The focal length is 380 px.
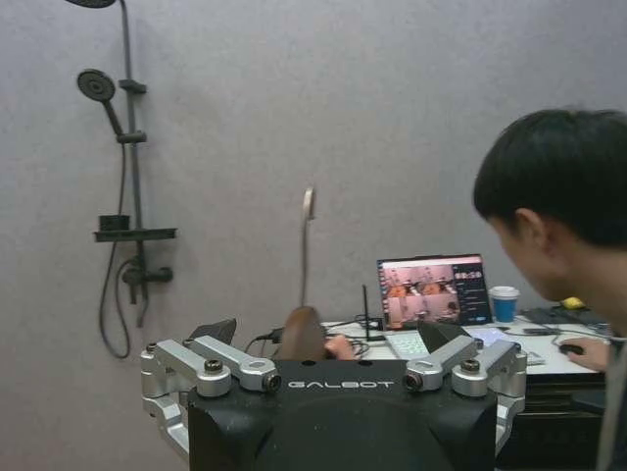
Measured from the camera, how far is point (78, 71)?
4.915 feet

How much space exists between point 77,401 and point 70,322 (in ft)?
1.120

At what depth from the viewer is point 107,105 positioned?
1.375 metres

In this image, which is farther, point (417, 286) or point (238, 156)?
point (238, 156)

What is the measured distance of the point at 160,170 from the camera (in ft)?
4.971

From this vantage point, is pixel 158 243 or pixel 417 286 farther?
pixel 158 243

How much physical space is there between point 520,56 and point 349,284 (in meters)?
1.047

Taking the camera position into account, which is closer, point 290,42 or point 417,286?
point 417,286

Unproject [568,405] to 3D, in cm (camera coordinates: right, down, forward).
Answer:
(64.8, 42.0, 95.3)

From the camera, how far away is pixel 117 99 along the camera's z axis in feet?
4.931

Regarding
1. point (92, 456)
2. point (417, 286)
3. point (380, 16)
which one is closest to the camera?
point (417, 286)

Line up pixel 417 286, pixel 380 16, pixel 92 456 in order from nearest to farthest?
pixel 417 286
pixel 380 16
pixel 92 456

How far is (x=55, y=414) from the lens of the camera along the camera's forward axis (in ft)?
5.294

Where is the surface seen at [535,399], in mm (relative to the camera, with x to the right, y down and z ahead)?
(570, 409, 962)

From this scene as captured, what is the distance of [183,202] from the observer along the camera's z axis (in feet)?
4.977

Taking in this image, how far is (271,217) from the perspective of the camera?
1.496 m

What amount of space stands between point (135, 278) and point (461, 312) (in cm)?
117.5

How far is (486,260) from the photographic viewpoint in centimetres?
144.7

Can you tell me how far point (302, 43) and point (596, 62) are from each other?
1065mm

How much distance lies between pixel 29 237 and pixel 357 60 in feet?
4.914

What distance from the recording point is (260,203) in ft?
4.907

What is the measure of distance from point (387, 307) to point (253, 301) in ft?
1.855

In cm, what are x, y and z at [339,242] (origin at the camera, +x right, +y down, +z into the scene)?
(11.4, 1.9, 148.4)
